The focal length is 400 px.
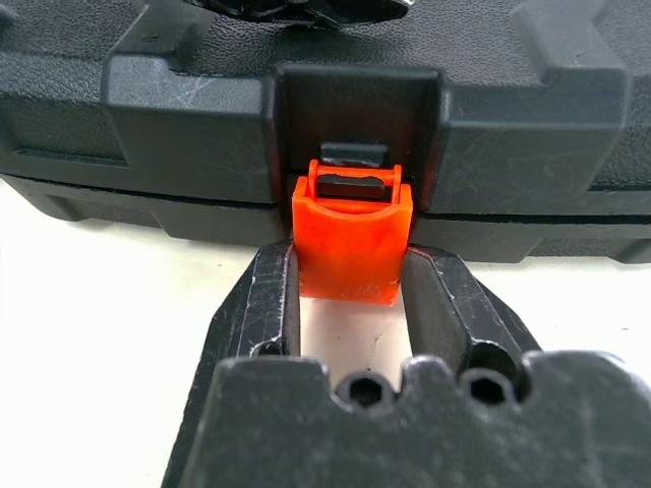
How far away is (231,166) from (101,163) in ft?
0.112

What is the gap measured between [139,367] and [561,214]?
0.118 meters

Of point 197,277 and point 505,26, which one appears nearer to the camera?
point 505,26

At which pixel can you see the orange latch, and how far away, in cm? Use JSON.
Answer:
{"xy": [352, 239], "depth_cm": 9.1}

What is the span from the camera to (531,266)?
12.4cm

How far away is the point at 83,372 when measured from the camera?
0.114 metres

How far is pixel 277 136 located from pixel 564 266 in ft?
0.323

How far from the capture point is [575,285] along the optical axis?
12.1 centimetres

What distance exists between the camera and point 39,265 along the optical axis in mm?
132

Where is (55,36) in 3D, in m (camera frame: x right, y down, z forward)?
(-0.062, -0.048, 0.093)

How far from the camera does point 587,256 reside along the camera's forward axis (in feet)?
0.415

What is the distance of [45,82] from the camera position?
0.087 metres

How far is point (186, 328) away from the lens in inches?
4.76

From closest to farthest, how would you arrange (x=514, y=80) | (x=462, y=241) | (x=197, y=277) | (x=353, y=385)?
(x=353, y=385) → (x=514, y=80) → (x=462, y=241) → (x=197, y=277)

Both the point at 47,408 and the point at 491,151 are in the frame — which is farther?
the point at 47,408

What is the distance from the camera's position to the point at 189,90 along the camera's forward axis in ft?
0.269

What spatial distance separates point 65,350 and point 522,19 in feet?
0.495

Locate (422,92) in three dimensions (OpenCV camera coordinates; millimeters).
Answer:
(21, -31, 83)
